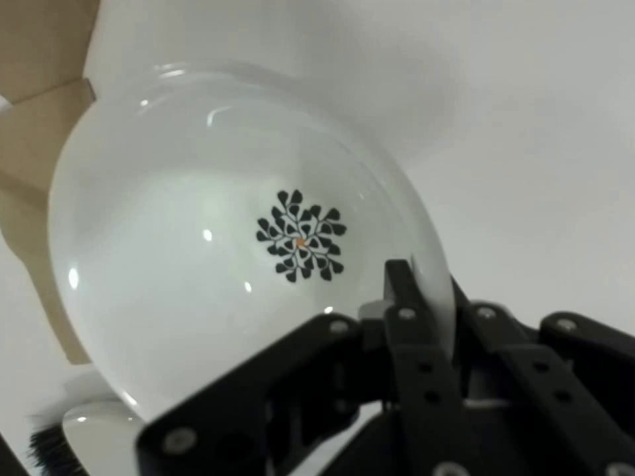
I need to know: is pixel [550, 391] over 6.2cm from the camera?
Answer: Yep.
